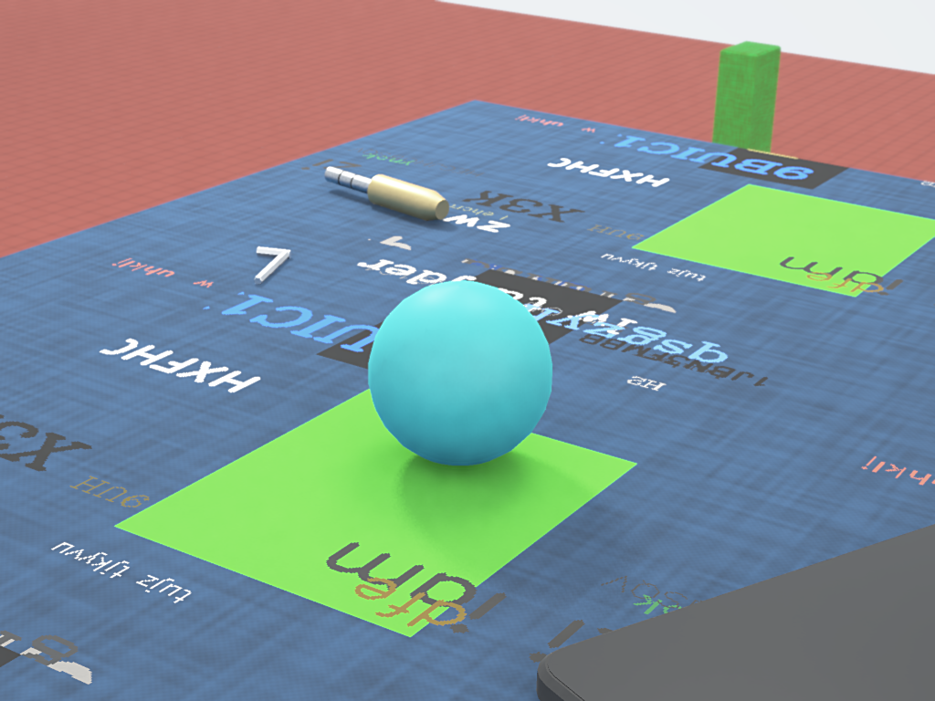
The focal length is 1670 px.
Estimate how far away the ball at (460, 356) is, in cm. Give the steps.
Real span: about 4.9 cm
Edge pixels: (460, 281), (460, 465)
Apparent span = 465 - 281 = 184 px
Depth = focal length * real span / apparent span = 1670 * 4.9 / 184 = 44.5 cm
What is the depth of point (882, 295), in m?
0.598
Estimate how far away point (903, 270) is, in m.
0.624
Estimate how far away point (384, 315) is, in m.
0.562
